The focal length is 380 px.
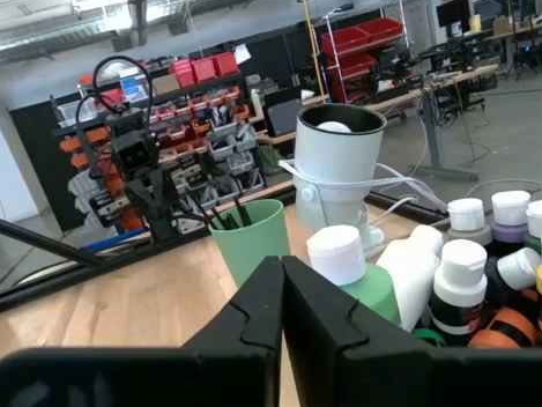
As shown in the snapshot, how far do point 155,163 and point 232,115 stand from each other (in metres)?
1.73

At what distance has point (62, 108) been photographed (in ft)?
8.28

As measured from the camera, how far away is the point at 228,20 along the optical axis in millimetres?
4808

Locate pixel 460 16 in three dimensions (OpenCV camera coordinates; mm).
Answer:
(2007, -1987, 4164)

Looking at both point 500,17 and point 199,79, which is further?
point 500,17

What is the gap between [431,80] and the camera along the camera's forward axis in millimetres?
2667

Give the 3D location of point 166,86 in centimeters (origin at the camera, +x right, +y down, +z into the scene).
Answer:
(-60.0, -67.4, 212.5)

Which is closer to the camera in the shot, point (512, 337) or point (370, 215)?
point (512, 337)

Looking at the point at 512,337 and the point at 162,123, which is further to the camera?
the point at 162,123

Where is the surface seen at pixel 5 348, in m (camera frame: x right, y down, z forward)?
(-0.397, 0.217, 0.527)

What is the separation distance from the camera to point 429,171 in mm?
3272

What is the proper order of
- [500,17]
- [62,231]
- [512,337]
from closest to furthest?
[512,337]
[62,231]
[500,17]

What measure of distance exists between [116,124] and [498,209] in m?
0.53

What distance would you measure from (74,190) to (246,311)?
8.937 feet

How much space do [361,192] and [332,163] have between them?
2.34 inches

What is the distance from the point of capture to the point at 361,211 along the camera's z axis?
51.8 cm

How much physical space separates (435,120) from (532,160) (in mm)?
740

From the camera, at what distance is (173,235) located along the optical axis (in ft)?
2.47

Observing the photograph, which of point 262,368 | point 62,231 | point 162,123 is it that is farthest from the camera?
point 62,231

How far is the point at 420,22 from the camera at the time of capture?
506.3 cm

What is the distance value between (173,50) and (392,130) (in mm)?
2989

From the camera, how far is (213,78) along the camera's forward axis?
2.17 metres

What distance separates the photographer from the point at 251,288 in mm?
82
